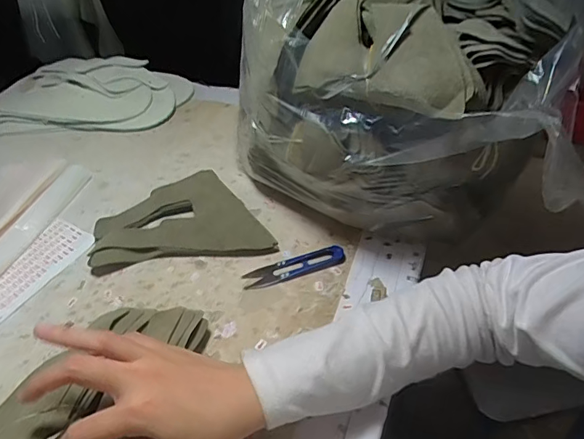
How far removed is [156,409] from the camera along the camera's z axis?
0.28 m

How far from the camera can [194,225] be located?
0.50m

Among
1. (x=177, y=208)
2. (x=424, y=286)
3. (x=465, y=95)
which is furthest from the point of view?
(x=177, y=208)

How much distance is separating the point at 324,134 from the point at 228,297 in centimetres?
18.8

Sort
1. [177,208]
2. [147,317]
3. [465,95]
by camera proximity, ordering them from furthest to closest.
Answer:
[177,208] > [147,317] > [465,95]

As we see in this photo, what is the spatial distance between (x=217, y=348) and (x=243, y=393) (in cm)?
11.8

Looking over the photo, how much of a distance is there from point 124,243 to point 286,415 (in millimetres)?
271

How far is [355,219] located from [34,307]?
0.33 metres

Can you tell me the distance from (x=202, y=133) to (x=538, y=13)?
429 mm

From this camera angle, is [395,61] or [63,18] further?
[63,18]

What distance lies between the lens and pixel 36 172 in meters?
0.60

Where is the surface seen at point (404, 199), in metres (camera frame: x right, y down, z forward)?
(0.098, -0.017, 0.395)

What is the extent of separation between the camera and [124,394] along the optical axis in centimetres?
28.1

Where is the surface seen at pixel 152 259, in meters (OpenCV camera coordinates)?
(-0.149, 0.043, 0.486)

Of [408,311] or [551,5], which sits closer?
[408,311]

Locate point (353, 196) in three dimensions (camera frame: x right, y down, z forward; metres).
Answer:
(0.055, -0.021, 0.406)

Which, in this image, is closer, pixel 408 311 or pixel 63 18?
pixel 408 311

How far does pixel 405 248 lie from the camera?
47.1 centimetres

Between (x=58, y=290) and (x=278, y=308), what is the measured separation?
0.23 m

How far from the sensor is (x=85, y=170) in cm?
58.9

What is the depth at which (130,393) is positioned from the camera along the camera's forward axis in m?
0.28

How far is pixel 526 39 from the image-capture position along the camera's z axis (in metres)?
0.38

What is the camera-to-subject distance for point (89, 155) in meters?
0.62
